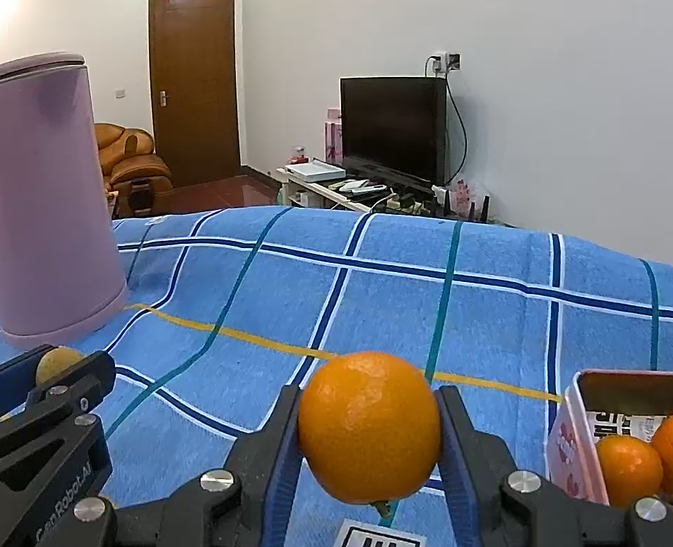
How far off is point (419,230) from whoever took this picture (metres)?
0.333 metres
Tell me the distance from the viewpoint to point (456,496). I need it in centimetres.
8.0 centimetres
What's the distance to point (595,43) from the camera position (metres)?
1.028 metres
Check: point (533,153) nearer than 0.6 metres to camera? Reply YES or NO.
NO
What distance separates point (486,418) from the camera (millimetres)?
220 millimetres
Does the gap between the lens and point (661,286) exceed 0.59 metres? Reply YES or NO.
NO
